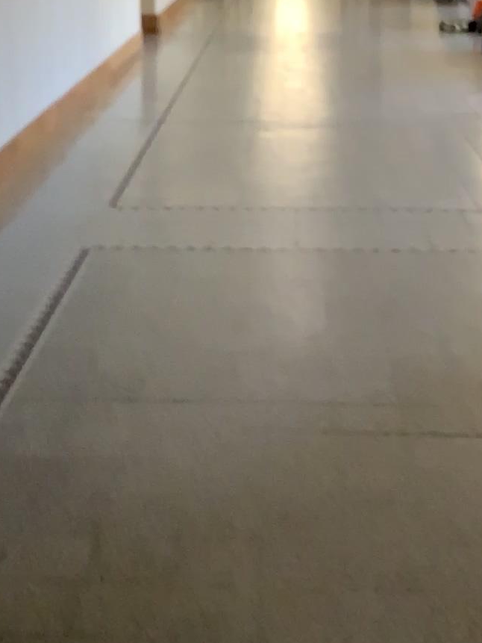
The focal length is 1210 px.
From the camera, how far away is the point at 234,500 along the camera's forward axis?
10.4ft

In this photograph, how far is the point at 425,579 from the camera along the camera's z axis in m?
2.84

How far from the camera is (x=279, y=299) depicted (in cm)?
467

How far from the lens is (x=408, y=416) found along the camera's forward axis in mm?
3673

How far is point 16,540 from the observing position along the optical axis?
117 inches

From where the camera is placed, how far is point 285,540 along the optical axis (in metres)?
2.99

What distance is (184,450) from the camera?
3.45 m

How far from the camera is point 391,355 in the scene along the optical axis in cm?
414

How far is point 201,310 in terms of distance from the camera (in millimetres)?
4545
